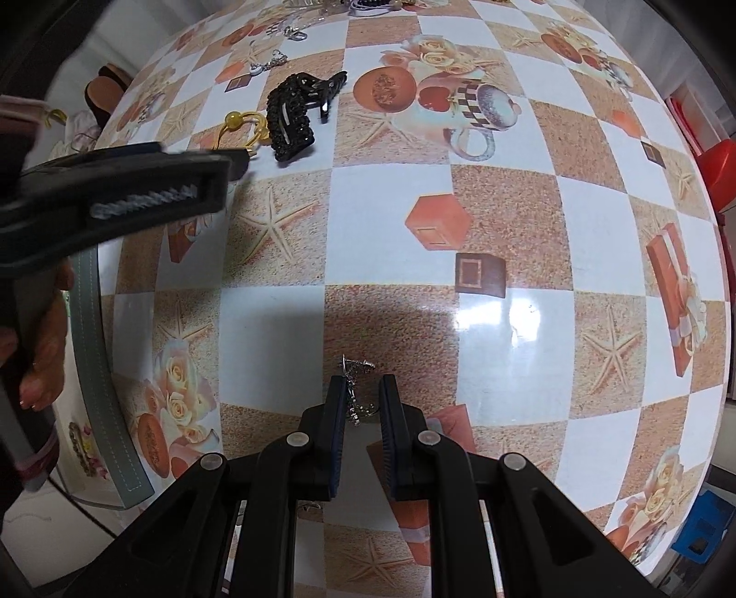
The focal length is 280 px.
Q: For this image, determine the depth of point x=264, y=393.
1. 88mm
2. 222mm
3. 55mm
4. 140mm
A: 4. 140mm
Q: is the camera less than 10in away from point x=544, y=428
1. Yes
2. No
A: 1. Yes
